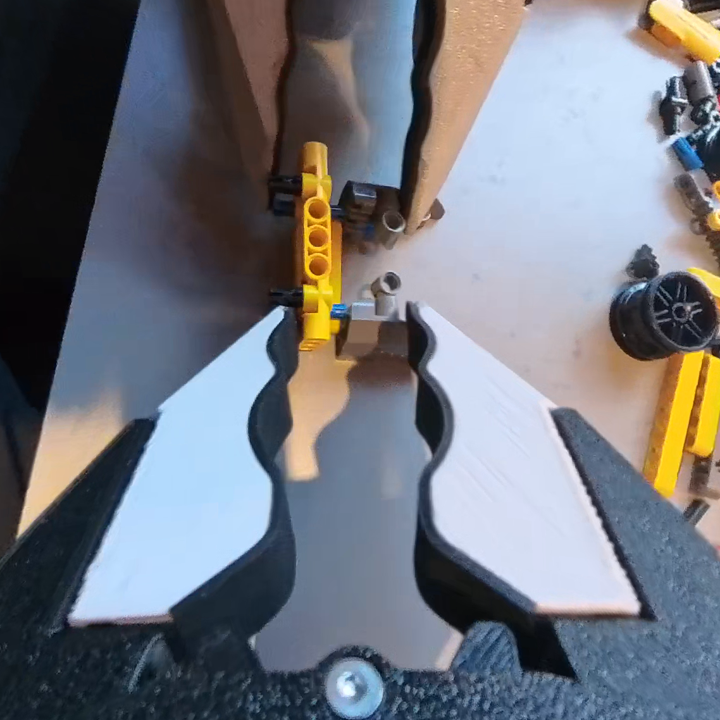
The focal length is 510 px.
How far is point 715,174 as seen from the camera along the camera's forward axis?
0.217 metres

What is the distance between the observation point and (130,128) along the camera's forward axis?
165 millimetres

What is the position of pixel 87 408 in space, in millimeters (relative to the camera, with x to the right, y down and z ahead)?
(-80, 14, 149)

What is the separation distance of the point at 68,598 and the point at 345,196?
0.128 metres

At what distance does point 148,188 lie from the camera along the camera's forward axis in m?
0.164

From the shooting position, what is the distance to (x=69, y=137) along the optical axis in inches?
10.78

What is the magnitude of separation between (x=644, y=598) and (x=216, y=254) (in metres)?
0.146

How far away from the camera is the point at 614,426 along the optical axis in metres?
0.191

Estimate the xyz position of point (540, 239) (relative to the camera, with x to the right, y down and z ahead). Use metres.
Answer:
(0.069, -0.047, 0.197)

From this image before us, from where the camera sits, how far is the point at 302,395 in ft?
0.542

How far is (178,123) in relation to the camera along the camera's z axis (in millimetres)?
170

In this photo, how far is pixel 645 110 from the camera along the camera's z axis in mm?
220

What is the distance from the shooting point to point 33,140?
0.262m

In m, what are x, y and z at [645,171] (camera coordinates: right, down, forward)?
(0.120, -0.079, 0.215)
